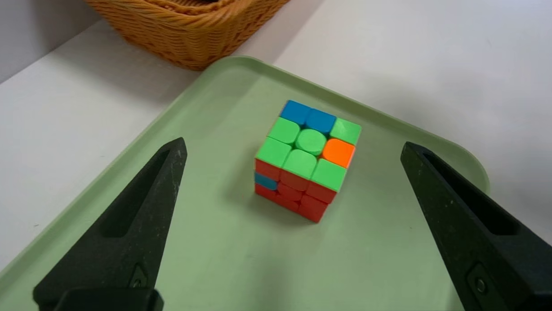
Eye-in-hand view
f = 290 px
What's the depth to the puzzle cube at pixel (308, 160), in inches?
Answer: 7.1 in
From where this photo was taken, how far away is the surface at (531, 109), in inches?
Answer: 11.7 in
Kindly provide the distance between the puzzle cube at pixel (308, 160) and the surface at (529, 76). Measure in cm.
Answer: 31.1 cm
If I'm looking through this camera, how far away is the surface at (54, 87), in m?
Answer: 0.283 m
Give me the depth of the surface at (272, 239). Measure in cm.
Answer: 21.1 cm
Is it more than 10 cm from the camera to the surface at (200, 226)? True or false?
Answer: true
